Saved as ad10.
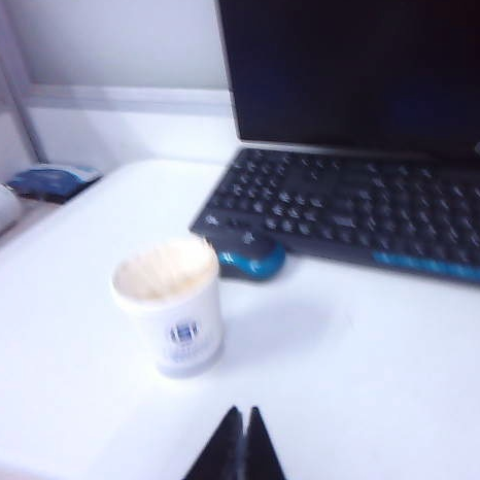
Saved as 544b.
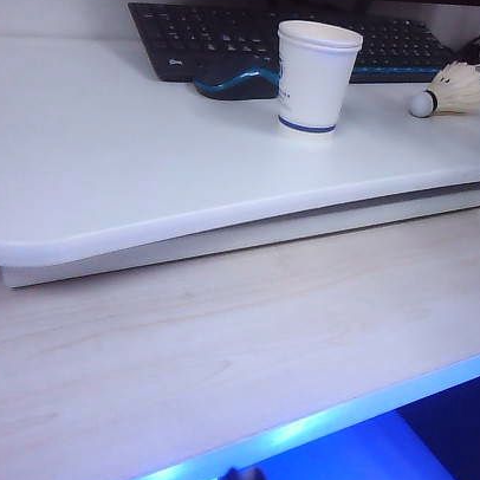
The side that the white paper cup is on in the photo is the right.
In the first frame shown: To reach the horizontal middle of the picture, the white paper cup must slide right.
